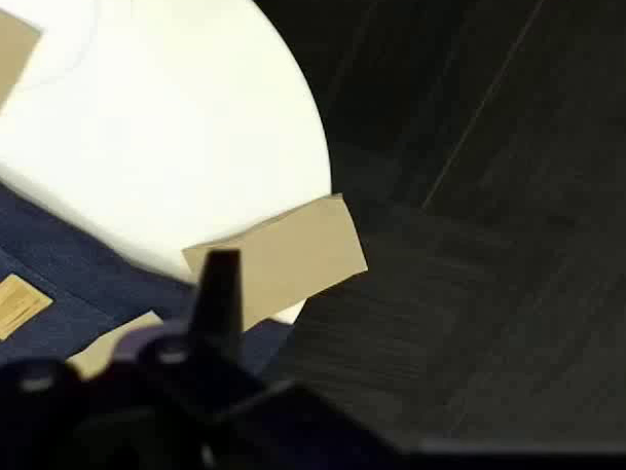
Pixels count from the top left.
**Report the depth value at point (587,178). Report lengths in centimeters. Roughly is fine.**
175cm

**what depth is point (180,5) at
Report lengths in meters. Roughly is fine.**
0.59m

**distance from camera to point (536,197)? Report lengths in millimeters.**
1750mm

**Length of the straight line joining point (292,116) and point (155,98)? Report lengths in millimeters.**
121mm

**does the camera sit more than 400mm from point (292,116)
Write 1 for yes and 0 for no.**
1

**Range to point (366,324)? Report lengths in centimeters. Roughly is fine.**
184cm

